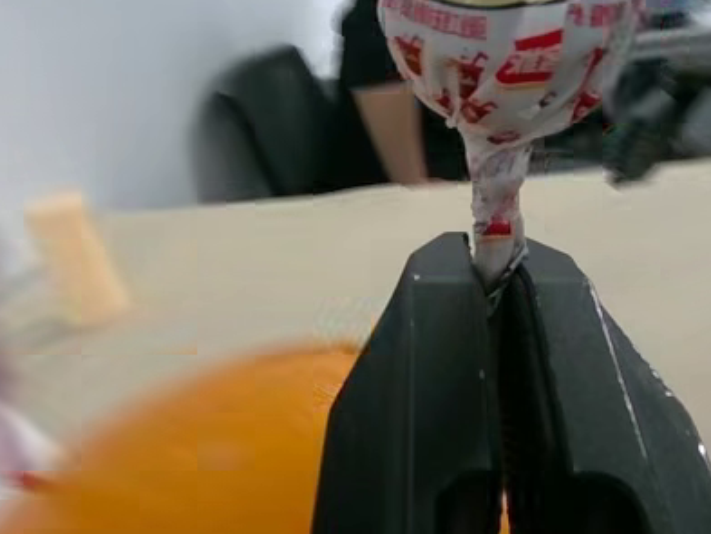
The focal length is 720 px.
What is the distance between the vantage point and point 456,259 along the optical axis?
0.086 metres

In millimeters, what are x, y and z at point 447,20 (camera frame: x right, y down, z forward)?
(11, -29, 82)

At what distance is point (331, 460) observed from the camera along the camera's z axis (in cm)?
6.5

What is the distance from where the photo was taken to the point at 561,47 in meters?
0.079

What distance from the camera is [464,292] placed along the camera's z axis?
0.079 metres

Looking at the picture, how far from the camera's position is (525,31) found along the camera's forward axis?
0.079 m

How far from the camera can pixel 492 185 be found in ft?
0.281

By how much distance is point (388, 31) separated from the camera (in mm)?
89

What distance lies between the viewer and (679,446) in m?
0.061

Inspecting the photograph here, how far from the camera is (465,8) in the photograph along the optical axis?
80 mm
